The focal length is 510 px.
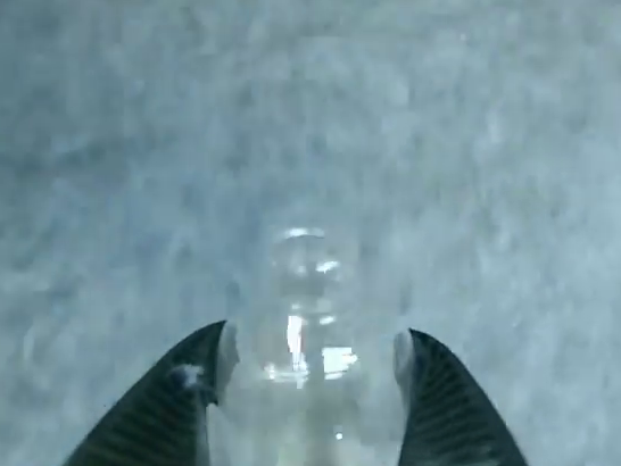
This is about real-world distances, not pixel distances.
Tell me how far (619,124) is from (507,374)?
0.072 metres

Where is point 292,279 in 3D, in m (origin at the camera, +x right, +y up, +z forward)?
(-0.005, -0.012, 0.136)

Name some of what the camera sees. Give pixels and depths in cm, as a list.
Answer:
- open-necked bottle (306, 313): 13.3 cm

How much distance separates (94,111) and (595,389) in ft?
0.503

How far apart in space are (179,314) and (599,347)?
0.381 ft

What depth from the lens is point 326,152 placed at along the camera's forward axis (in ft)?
0.422

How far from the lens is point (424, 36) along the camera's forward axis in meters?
0.122

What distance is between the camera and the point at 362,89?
4.93 inches

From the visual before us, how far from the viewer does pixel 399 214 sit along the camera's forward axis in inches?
5.20

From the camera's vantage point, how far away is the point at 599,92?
0.409 ft

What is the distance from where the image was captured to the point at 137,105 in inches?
4.99

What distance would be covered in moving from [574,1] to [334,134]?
0.208ft

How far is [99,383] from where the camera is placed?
14.5cm

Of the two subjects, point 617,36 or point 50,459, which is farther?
point 50,459

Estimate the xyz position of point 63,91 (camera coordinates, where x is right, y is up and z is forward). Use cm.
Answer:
(-6.0, 3.4, 12.6)

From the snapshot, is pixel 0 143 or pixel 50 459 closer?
pixel 0 143

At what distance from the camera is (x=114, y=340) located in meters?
0.142
